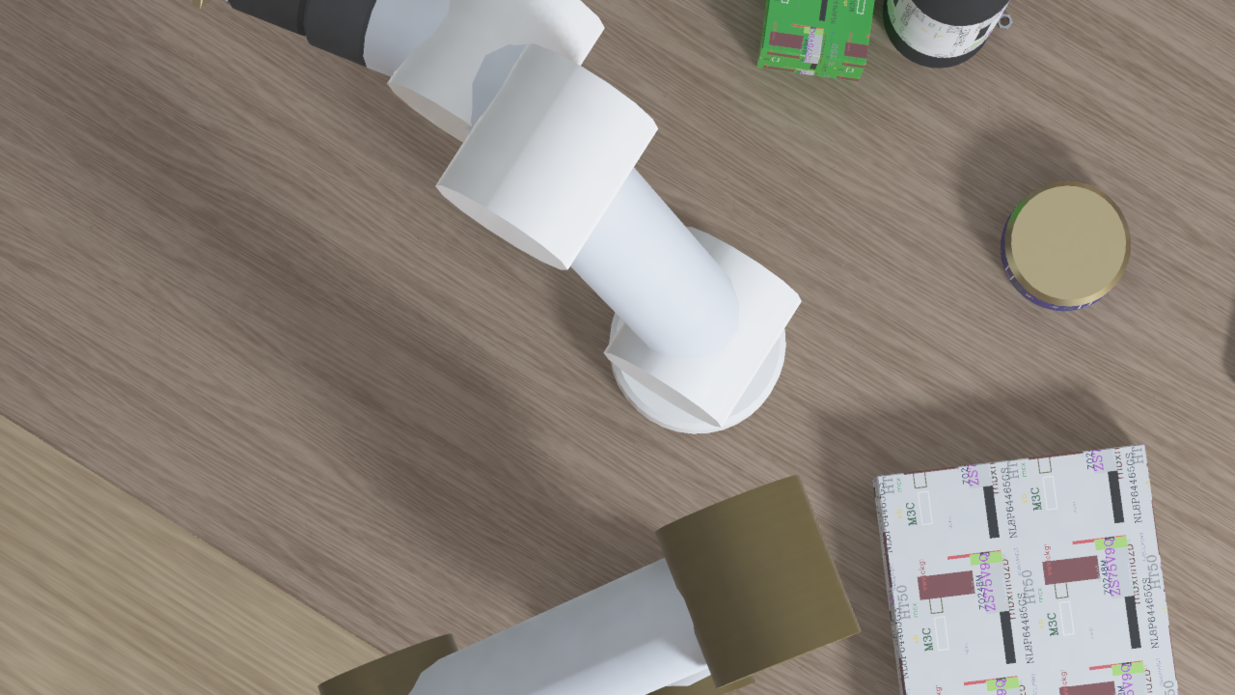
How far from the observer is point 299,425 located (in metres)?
2.71

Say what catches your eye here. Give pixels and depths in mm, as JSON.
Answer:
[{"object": "can", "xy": [1065, 245], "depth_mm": 2700}]

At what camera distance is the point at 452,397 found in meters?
2.72

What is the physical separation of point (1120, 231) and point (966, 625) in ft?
0.93

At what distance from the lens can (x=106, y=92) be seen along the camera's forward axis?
8.979ft

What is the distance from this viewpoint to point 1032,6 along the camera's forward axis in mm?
2753

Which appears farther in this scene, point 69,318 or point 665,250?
point 69,318

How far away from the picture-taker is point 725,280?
8.344 feet

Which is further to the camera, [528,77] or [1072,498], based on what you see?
[1072,498]

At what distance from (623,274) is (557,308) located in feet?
1.04

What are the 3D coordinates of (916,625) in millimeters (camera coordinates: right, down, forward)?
(198, 184, 2667)

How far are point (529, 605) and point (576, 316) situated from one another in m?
0.20

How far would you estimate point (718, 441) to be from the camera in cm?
271.7

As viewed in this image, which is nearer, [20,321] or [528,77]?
[528,77]

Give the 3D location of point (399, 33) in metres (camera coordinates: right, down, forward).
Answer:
(-0.127, -0.184, 2.356)

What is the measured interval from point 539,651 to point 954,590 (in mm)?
558

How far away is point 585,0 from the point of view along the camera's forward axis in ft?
9.02

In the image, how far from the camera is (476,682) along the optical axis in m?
2.21
